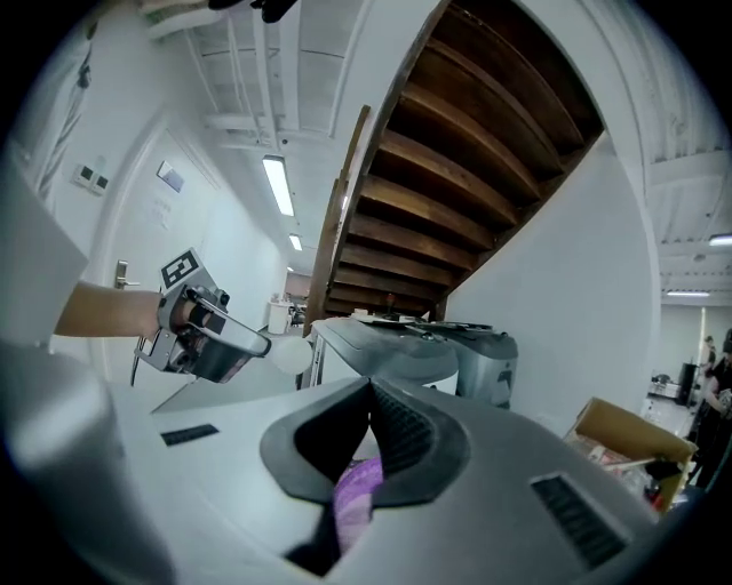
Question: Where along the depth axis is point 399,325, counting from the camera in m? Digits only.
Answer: 0.63

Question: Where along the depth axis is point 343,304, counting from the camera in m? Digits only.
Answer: 1.92

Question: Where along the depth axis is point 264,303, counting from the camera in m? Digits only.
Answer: 3.91

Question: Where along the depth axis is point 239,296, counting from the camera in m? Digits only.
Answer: 2.50

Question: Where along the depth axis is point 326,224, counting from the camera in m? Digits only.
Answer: 1.54

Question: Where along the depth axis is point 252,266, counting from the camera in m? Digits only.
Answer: 2.81

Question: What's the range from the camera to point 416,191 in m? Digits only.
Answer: 1.00

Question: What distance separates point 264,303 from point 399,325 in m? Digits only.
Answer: 4.28

